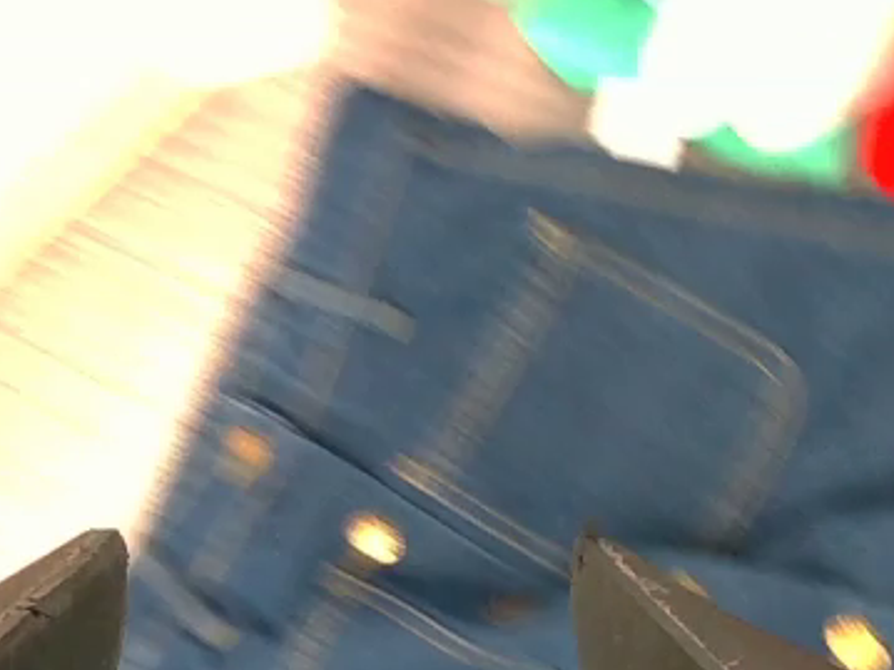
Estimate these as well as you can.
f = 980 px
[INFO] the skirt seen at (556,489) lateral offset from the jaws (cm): right 8.8
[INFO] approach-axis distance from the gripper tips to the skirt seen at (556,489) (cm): 17.6
